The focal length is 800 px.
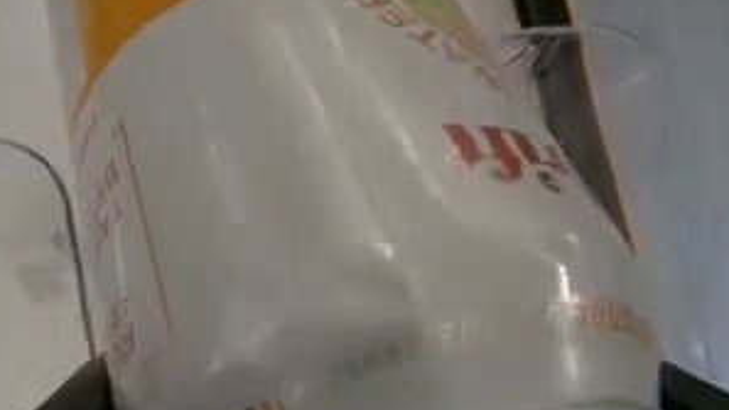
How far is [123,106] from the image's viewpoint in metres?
0.10

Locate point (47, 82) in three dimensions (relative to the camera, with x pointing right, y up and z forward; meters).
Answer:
(-0.162, 0.062, 0.405)

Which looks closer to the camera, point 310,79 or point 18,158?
point 310,79

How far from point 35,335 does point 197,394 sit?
0.32m

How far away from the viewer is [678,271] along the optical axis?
1.488 feet

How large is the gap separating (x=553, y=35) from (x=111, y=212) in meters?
0.40

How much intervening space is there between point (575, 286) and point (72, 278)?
340mm

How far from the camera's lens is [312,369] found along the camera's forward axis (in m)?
0.08

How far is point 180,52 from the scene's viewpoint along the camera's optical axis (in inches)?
3.89

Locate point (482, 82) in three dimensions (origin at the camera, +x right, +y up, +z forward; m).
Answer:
(0.014, 0.015, 0.099)

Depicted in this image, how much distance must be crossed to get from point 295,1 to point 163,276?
37 mm

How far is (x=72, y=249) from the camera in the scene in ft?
1.26

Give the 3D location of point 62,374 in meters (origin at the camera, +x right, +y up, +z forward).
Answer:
(-0.145, -0.081, 0.368)

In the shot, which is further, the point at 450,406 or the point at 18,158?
the point at 18,158

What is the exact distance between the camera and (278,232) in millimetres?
84

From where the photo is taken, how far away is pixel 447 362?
0.253 feet

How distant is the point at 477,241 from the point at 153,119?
42 millimetres

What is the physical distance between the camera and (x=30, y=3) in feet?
1.36

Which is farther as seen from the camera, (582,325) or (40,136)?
(40,136)

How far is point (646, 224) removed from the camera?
444 millimetres

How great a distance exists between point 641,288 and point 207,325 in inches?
1.92
